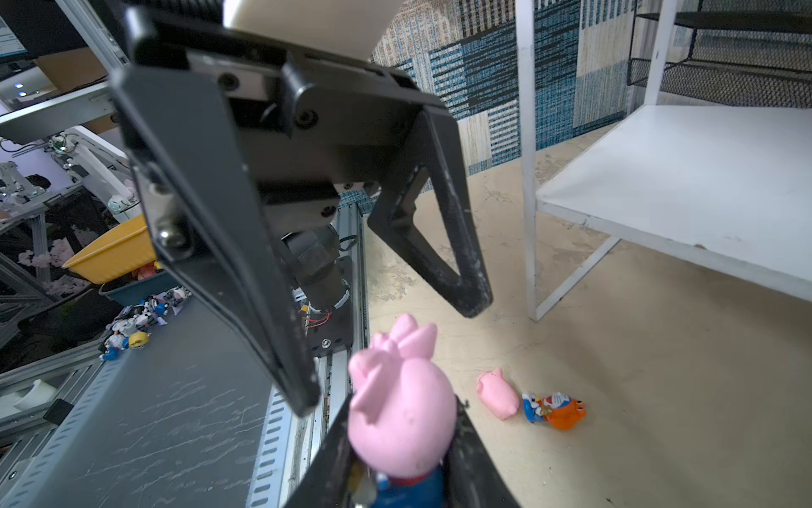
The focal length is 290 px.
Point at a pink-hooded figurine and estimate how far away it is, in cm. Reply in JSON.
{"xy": [401, 418], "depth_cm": 6.5}
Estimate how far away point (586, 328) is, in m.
0.32
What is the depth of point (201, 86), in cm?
7.4
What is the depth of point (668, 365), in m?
0.27
